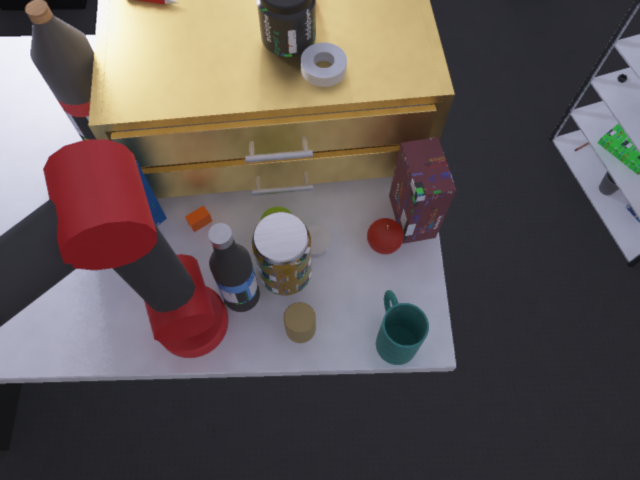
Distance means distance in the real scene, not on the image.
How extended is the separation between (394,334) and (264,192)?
1.037 ft

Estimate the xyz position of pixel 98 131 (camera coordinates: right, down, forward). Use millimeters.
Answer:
(-324, -159, 828)

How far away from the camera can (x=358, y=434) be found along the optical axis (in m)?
1.726

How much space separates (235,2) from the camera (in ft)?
3.020

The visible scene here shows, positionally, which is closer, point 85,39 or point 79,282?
point 85,39

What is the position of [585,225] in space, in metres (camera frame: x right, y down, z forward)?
(0.955, -0.052, 2.036)

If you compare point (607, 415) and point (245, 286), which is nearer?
point (245, 286)

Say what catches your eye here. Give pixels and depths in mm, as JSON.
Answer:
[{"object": "block", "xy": [198, 218], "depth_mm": 966}]

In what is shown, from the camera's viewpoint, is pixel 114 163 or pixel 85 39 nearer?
pixel 114 163

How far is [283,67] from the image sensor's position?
0.862m

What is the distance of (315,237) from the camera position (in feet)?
3.160

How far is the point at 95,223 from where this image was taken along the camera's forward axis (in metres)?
0.495

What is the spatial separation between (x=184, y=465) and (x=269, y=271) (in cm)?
109.9

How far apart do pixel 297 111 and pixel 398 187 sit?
0.707 ft

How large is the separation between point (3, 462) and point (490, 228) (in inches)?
68.60

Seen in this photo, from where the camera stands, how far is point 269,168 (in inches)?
37.21

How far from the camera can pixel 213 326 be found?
34.49 inches

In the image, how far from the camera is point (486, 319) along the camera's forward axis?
6.180 ft
